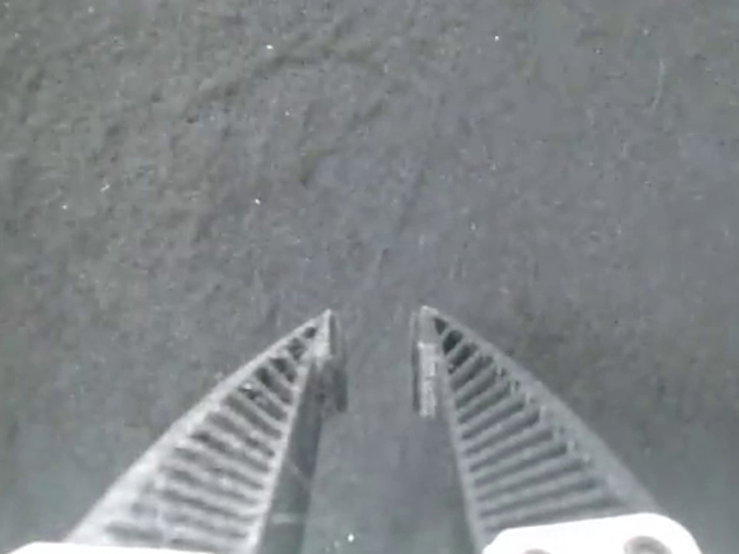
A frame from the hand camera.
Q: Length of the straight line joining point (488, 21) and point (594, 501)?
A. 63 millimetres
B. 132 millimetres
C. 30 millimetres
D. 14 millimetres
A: B
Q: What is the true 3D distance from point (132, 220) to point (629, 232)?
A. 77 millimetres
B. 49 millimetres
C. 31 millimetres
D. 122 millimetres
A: D
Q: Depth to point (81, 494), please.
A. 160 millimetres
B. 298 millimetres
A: A
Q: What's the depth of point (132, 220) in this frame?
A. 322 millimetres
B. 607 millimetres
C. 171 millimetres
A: C
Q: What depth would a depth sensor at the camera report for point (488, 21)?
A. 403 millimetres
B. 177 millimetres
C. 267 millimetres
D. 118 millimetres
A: B
